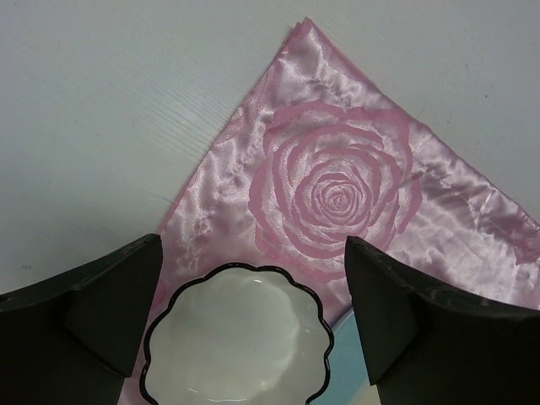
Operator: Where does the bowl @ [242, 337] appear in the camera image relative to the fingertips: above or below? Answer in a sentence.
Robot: The bowl @ [242, 337] appears below the fingertips in the camera image.
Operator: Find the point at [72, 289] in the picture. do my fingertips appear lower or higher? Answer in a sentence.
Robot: In the picture, the fingertips appear higher than the point at [72, 289].
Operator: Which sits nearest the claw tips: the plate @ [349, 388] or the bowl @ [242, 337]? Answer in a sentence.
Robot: The bowl, it's closer.
